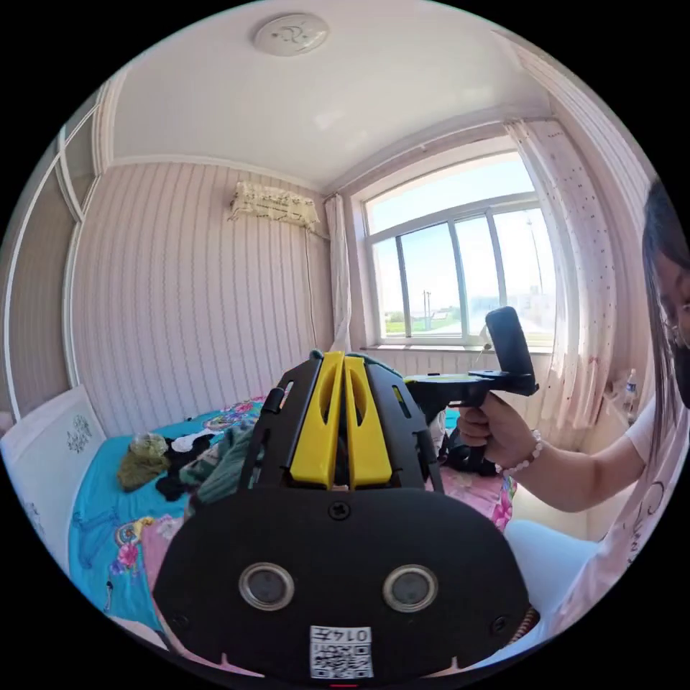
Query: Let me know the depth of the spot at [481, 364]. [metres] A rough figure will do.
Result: approx. 1.80 m
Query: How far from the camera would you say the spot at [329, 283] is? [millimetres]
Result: approx. 2932 mm
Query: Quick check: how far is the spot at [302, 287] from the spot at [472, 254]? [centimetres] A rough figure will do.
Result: approx. 214 cm
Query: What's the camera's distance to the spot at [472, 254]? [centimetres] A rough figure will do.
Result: approx. 178 cm
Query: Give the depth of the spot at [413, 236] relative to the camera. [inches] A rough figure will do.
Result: approx. 89 in
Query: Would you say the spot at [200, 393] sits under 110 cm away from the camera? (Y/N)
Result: N
